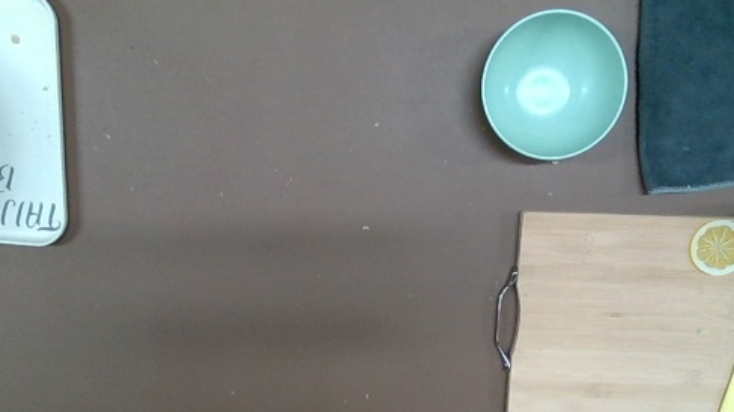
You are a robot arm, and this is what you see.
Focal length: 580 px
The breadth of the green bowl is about 5.3 inches.
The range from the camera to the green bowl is 22.6 inches.
